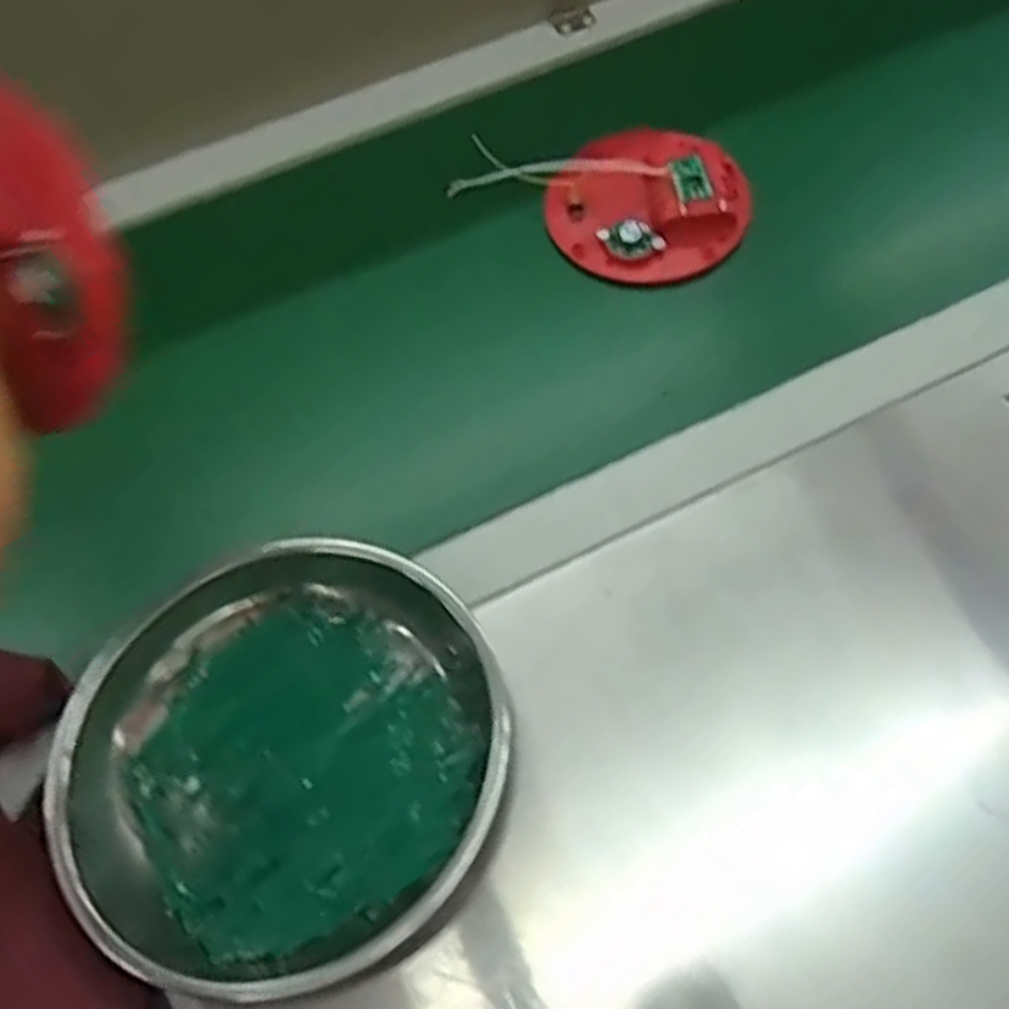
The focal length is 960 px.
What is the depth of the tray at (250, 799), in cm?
42.0
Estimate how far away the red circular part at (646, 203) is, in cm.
58.0
